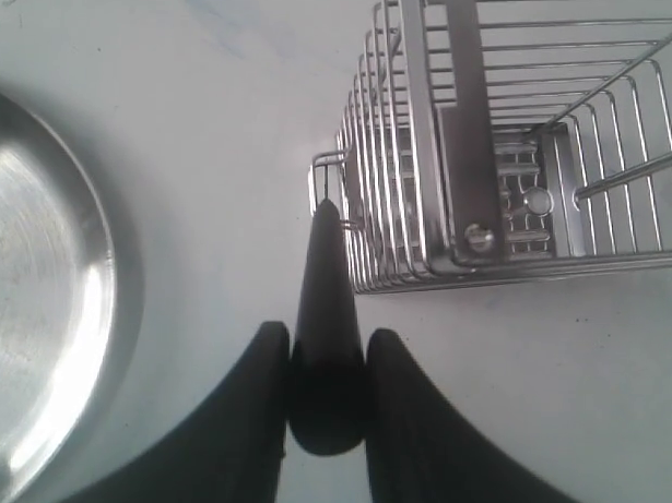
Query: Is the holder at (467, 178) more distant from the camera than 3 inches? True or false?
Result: true
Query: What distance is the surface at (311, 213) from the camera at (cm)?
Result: 32.7 centimetres
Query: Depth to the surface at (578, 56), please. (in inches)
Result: 14.5 inches
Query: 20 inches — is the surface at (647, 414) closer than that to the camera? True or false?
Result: true
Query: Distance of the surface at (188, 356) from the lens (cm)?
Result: 30.6 centimetres
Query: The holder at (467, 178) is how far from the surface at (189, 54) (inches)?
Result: 10.3 inches
